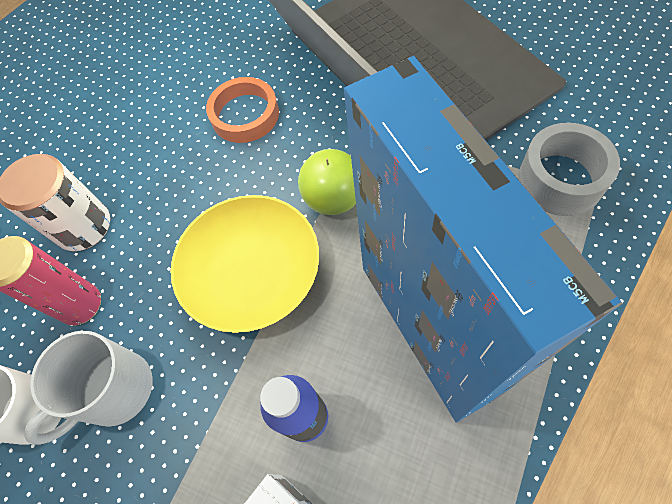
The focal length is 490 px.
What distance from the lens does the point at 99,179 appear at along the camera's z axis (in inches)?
26.52

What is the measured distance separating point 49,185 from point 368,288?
0.37 metres

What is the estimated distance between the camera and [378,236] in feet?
1.38

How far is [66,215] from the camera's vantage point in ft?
1.85

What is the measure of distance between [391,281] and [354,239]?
0.15m

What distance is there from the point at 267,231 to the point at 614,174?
1.344ft

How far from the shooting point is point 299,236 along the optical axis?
23.08 inches

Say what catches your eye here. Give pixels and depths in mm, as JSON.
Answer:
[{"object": "bottle", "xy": [293, 408], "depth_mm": 389}, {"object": "box", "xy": [460, 243], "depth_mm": 259}, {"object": "bowl", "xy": [244, 263], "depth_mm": 594}]

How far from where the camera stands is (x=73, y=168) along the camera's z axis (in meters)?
0.69

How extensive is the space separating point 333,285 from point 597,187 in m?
0.32

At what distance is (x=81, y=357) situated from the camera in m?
0.53

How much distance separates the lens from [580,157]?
607 millimetres

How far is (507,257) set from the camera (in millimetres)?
253

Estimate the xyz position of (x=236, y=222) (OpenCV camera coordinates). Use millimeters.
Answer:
(-122, -36, 608)

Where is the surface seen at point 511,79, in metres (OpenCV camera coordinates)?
(0.242, -0.237, 0.667)

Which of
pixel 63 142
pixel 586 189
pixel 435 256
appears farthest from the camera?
pixel 63 142

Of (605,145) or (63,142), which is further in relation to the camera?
(63,142)
